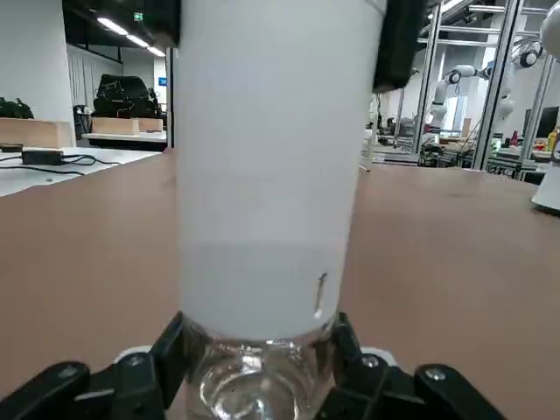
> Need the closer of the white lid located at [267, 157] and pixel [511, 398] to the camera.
the white lid located at [267, 157]
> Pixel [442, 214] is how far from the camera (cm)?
58.5 centimeters
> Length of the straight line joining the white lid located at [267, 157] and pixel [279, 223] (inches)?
0.8 inches
